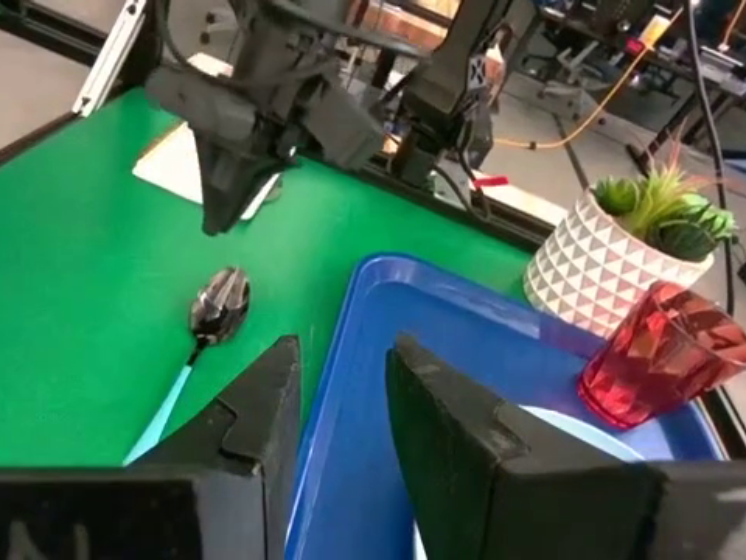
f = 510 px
Q1. What is the longest dimension of the translucent red cup at (676, 349)? Use centimetres. A rough figure will do.
A1. 13

